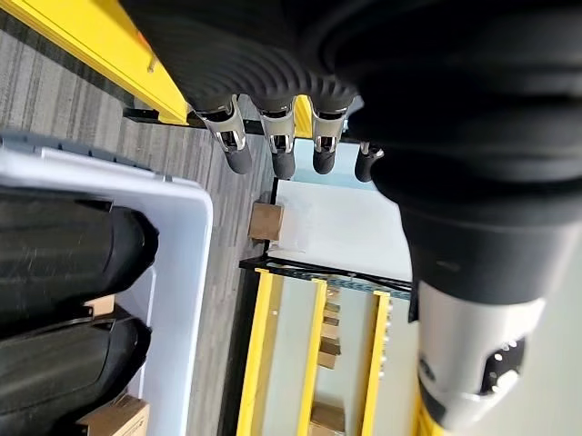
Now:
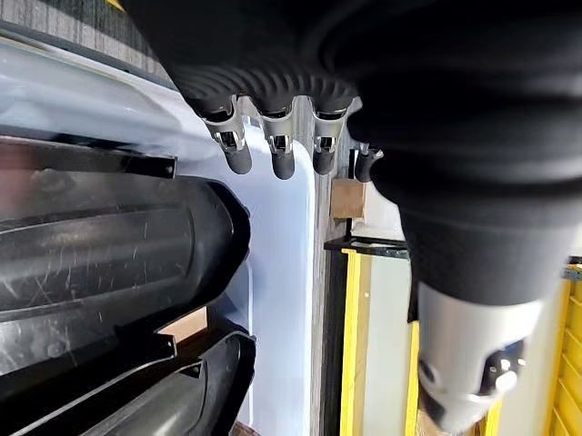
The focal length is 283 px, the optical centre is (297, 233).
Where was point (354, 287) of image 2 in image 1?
[263, 304]
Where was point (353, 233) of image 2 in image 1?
[269, 254]
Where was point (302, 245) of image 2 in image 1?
[192, 252]
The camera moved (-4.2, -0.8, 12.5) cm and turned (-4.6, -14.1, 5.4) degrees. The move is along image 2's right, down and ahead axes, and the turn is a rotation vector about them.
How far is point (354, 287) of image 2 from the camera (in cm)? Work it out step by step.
In image 1: (263, 304)
Lens distortion: small
Corrected for the turn = (263, 304) rotated by (4.6, 14.1, -5.4) degrees = (339, 280)
Disparity in x = 339 - 354 = -15 px
Pixels from centre = 339 - 297 = 42 px
Depth = (focal length * move right - pixels from centre * move ahead) / disparity = (283 * (-4.2) - 42 * 12.5) / (-15) = (-1188.6 - 525) / (-15) = -1713.6 / (-15) = 114.2 cm
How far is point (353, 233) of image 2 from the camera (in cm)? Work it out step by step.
In image 1: (269, 254)
Lens distortion: small
Corrected for the turn = (269, 254) rotated by (4.6, 14.1, -5.4) degrees = (340, 230)
Disparity in x = 340 - 353 = -13 px
Pixels from centre = 340 - 297 = 43 px
Depth = (focal length * move right - pixels from centre * move ahead) / disparity = (283 * (-4.2) - 43 * 12.5) / (-13) = (-1188.6 - 537.5) / (-13) = -1726.1 / (-13) = 132.8 cm
